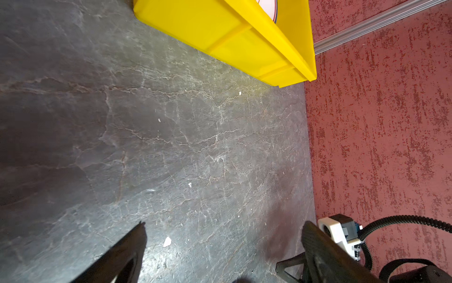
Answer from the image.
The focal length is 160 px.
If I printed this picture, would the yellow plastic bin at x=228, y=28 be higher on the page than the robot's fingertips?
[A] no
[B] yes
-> [B]
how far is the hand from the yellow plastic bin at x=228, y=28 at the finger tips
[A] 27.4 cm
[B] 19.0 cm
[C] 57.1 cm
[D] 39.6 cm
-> [B]
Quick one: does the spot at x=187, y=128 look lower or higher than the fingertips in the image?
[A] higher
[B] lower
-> [A]
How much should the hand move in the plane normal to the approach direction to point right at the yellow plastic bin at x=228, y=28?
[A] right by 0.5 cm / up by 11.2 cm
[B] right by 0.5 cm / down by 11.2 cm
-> [A]
